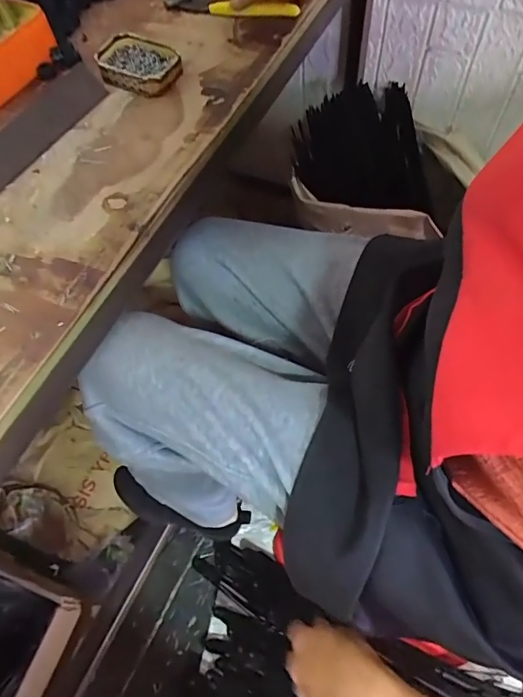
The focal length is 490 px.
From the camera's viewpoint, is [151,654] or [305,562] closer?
[305,562]

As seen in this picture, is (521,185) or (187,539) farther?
(187,539)

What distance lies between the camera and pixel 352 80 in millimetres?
880

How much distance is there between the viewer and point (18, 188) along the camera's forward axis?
454 millimetres

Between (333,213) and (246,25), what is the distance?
34.3 centimetres

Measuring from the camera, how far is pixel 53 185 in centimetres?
45.9

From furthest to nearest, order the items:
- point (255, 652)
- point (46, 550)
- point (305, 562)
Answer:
1. point (46, 550)
2. point (255, 652)
3. point (305, 562)

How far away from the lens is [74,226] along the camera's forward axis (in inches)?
17.17

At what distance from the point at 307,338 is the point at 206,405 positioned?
18.8cm

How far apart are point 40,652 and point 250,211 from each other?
0.919m

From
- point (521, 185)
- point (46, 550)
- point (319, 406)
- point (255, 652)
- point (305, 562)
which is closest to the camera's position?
point (521, 185)

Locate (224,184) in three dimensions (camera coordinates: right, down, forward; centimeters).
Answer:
(-7.9, -35.3, 104.7)

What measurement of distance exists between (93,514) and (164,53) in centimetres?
86.0

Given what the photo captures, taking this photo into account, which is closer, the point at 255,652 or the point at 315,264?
the point at 315,264

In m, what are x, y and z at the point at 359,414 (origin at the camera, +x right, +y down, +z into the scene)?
(0.090, 0.060, 0.447)

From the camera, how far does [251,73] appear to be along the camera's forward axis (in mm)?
517

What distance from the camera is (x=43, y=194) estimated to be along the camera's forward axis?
1.482 ft

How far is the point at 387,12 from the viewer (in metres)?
0.799

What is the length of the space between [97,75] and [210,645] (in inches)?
36.48

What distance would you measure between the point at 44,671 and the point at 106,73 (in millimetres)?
822

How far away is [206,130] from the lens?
1.561 ft

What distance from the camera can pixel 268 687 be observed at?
0.846 meters

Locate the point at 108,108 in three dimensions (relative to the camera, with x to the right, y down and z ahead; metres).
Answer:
(-0.156, -0.246, 0.498)
